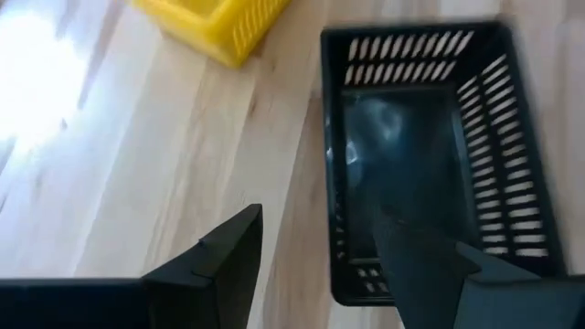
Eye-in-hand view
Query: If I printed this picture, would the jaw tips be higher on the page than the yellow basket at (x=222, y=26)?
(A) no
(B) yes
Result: (A) no
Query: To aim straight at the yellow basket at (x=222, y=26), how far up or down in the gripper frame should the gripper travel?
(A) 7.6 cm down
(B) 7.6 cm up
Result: (B) 7.6 cm up
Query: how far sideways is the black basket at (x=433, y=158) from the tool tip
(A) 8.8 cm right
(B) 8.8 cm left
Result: (A) 8.8 cm right
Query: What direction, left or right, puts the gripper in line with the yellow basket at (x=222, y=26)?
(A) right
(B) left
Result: (B) left
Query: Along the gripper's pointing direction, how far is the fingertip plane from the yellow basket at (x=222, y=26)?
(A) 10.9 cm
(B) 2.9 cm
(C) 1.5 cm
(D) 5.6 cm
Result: (A) 10.9 cm
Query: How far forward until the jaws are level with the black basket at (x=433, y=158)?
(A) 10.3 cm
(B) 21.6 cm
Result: (A) 10.3 cm
